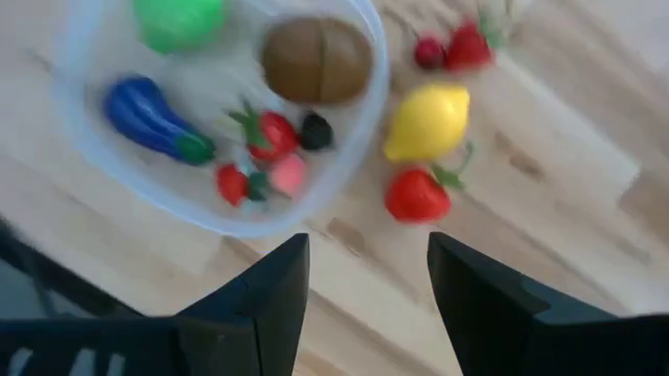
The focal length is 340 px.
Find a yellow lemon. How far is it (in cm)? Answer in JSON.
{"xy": [428, 123], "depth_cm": 20.1}
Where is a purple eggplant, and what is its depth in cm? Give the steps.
Position in the image: (146, 118)
Opposite edges: (114, 84), (192, 164)
Span in the image = sqrt((192 - 114)**2 + (164 - 84)**2) = 112 px
Actual span ~ 6.6 cm
Distance from the camera = focal length * actual span / span in the image = 340 * 6.6 / 112 = 20.0 cm
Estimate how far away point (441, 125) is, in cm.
20.0
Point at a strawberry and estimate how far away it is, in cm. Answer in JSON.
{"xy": [415, 195], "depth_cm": 21.7}
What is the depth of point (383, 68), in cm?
23.3
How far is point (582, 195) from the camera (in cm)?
25.4
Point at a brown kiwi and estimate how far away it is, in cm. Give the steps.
Position in the image: (317, 57)
Opposite edges: (259, 60), (372, 60)
Span in the image = 372 - 259 = 113 px
Actual span ~ 6.3 cm
Distance from the camera = focal length * actual span / span in the image = 340 * 6.3 / 113 = 19.0 cm
